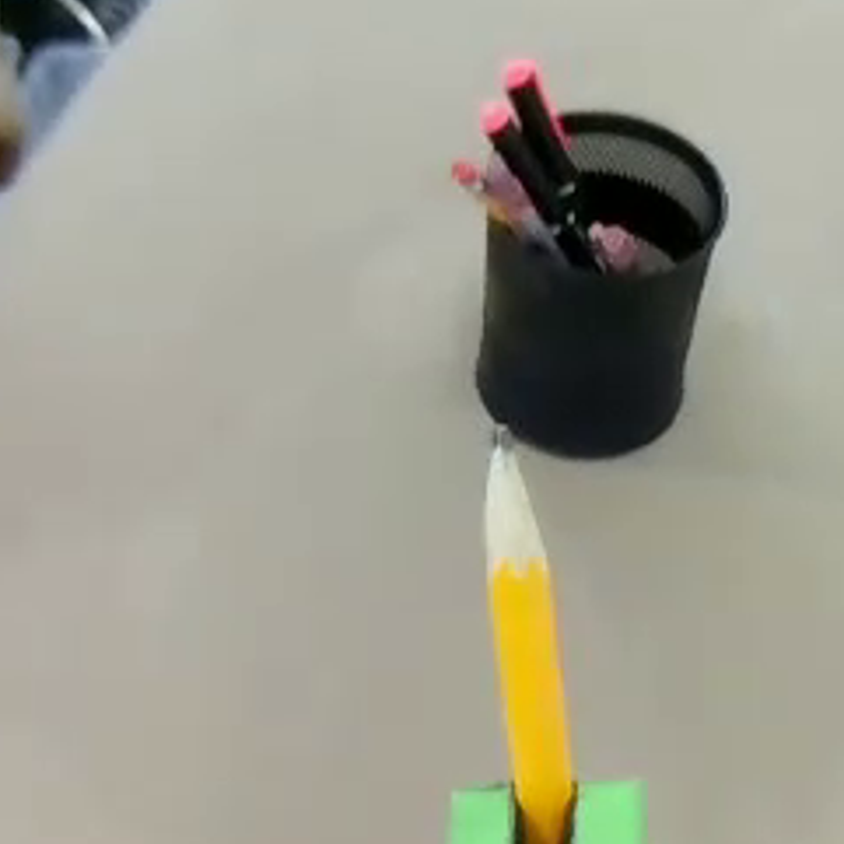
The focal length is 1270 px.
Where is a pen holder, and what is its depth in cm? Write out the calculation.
Position in the image: (579, 376)
Endpoints: (551, 449), (629, 118)
Size in the image = √((629 - 551)² + (449 - 118)²) = 340 px
True size ≈ 12.5 cm
Depth = focal length · true size / size in the image = 1270 · 12.5 / 340 = 46.7 cm
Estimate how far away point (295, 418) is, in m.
0.481
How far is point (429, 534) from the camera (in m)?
0.457
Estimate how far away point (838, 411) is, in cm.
50.0
